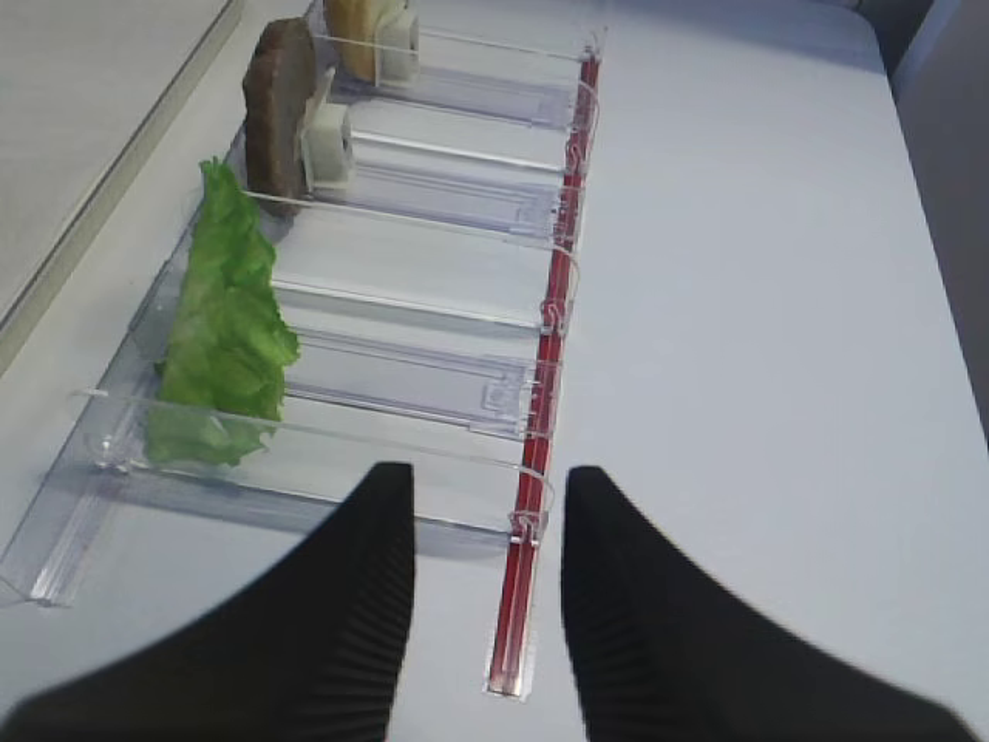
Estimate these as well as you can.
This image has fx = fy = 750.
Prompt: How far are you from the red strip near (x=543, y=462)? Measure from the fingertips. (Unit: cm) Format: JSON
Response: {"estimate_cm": 19.8}

